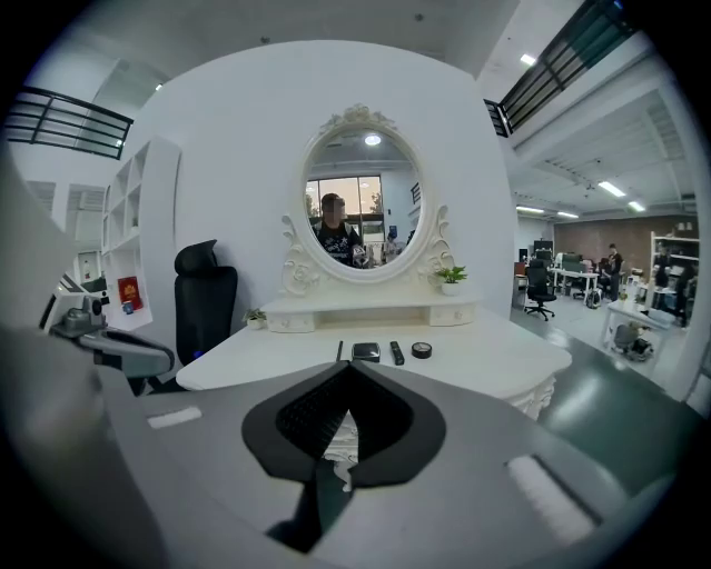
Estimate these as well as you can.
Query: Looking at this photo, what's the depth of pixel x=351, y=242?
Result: 62.7 cm
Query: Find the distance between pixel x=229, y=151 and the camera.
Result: 61.0 cm
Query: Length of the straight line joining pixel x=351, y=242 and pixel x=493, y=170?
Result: 71.9 cm
